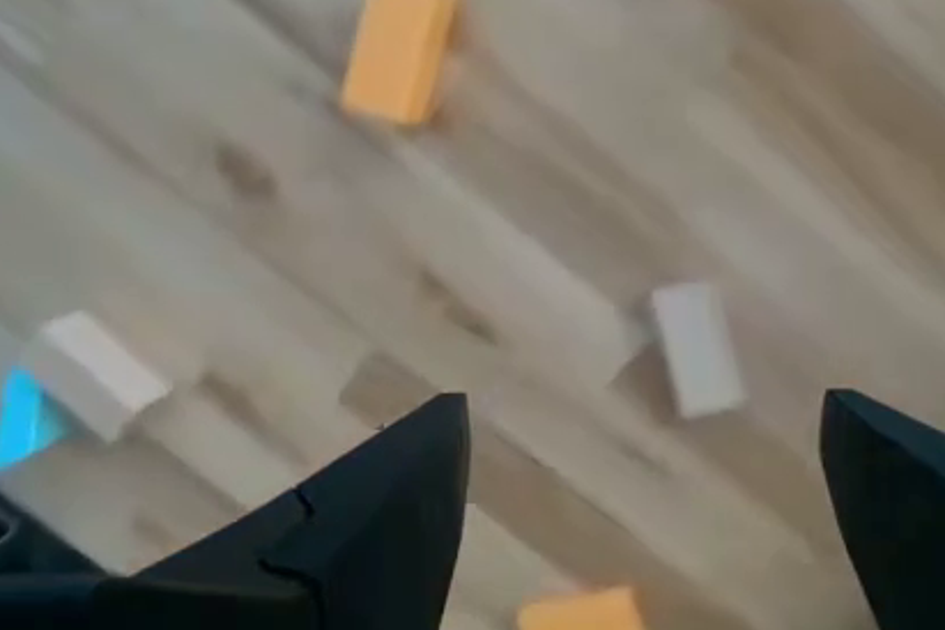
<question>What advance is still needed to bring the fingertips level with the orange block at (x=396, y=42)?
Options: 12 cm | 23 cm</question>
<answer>23 cm</answer>
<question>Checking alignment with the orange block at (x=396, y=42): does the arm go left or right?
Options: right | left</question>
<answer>left</answer>
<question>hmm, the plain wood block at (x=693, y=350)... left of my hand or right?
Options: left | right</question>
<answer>right</answer>
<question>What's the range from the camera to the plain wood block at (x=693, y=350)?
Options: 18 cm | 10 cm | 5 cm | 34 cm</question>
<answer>34 cm</answer>
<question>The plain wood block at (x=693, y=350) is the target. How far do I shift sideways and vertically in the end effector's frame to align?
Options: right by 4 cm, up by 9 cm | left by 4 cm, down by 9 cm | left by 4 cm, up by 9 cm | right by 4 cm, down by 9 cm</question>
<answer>right by 4 cm, down by 9 cm</answer>
